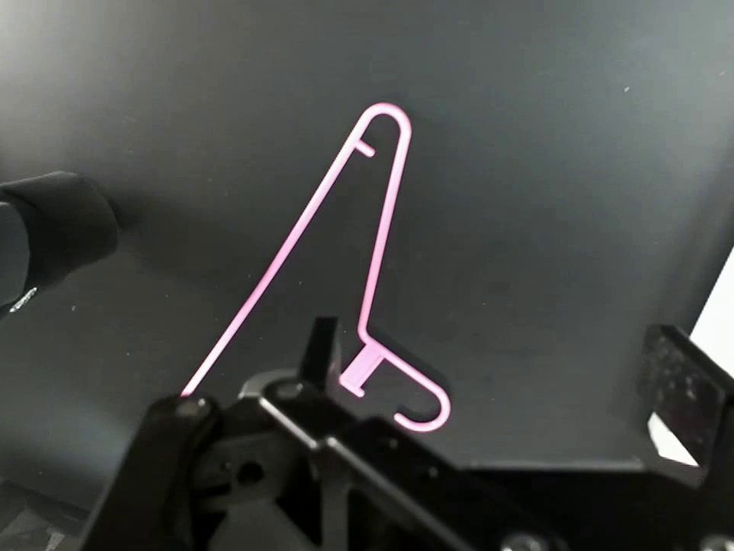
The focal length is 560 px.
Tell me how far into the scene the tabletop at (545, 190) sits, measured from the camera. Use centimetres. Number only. 40.2
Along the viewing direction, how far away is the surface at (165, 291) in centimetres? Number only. 50.9
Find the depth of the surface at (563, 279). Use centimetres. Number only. 42.2
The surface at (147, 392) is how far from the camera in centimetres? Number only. 55.7
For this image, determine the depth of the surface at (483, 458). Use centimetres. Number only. 50.1
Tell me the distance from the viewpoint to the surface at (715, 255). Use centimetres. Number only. 39.1
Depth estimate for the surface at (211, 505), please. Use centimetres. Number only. 11.1
